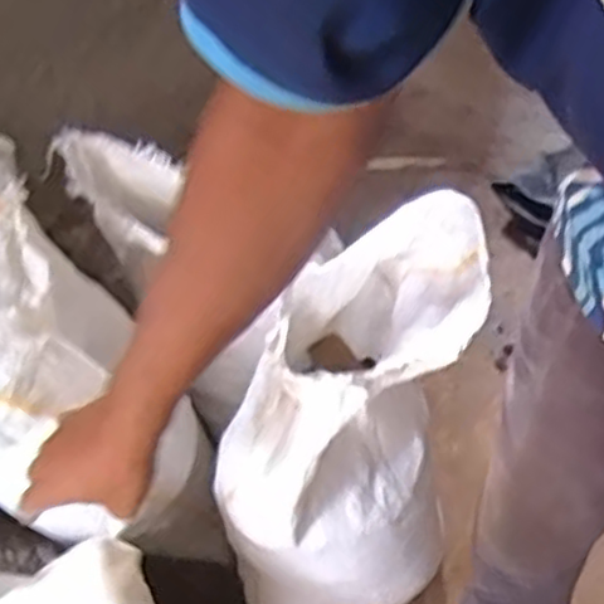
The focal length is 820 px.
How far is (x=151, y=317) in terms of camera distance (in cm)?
51.7

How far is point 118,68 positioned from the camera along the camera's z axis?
1.495m

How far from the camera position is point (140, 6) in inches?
58.21

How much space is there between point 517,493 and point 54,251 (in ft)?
1.719

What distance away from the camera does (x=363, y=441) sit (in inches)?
33.48

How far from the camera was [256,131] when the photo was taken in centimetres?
44.5

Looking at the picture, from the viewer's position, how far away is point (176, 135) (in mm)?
1656

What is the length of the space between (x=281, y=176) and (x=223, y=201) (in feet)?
0.120

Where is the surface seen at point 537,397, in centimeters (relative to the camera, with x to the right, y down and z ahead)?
(19.3, 7.9, 65.1)

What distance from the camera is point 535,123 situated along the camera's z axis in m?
1.850

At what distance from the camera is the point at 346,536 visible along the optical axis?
0.863 metres

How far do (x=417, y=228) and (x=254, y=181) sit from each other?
476mm

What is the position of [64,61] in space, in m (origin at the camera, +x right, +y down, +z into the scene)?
(-0.372, -0.372, 1.407)

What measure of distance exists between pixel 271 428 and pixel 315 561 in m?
0.185

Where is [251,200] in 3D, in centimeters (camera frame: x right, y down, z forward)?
(-2.7, -5.3, 46.9)

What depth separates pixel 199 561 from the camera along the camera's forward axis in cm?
115.6
